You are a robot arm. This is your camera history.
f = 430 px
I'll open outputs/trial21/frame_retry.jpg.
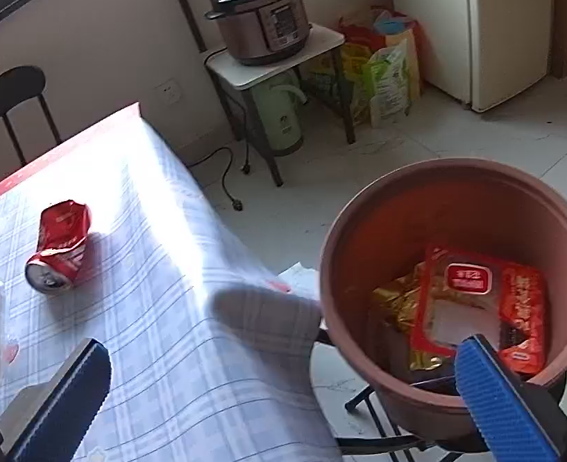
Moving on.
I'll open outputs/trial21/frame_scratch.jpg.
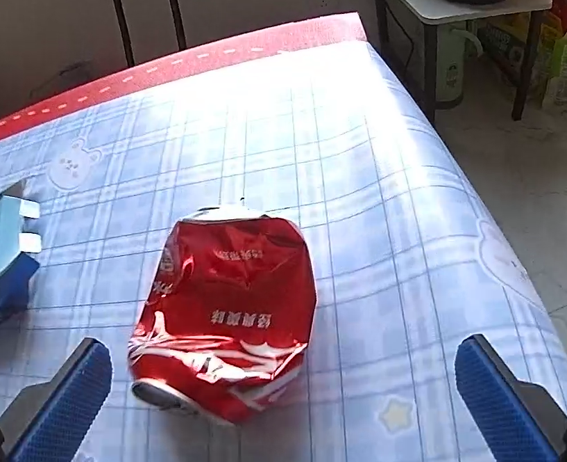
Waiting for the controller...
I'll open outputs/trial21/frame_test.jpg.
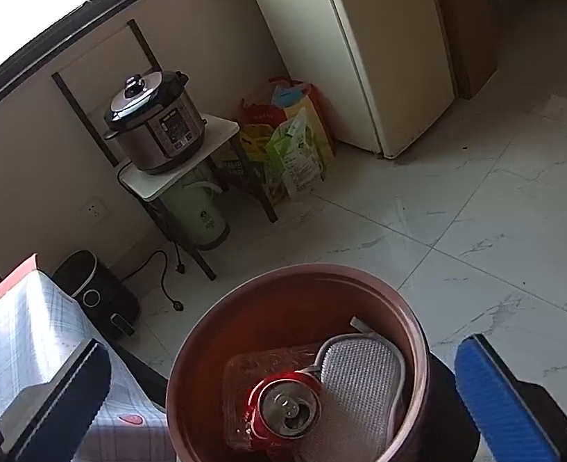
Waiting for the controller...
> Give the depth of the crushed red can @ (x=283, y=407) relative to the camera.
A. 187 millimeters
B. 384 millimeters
B. 384 millimeters
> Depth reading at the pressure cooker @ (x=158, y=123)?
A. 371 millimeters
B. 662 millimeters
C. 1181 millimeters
C. 1181 millimeters
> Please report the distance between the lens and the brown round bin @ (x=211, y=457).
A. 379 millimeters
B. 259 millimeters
A. 379 millimeters
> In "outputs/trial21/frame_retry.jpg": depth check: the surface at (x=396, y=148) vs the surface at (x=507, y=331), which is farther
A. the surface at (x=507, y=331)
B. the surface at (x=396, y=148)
B. the surface at (x=396, y=148)
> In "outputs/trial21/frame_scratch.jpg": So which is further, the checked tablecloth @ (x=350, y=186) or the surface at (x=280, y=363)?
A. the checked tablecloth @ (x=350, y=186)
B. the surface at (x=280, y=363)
A. the checked tablecloth @ (x=350, y=186)
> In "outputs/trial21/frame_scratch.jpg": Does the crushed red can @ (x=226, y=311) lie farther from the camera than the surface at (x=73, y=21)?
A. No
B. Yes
A. No
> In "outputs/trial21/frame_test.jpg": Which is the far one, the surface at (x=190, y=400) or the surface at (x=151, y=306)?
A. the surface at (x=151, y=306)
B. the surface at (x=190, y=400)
A. the surface at (x=151, y=306)
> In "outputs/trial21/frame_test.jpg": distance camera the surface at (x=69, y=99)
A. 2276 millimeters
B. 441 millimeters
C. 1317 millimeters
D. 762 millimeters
C. 1317 millimeters
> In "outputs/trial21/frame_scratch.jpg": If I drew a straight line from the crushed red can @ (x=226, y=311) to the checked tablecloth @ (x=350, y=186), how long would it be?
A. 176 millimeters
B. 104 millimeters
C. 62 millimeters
B. 104 millimeters
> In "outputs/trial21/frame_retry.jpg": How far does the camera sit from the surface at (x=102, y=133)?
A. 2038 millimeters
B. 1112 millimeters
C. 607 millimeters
C. 607 millimeters
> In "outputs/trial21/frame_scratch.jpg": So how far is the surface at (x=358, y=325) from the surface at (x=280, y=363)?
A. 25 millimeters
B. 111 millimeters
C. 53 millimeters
C. 53 millimeters
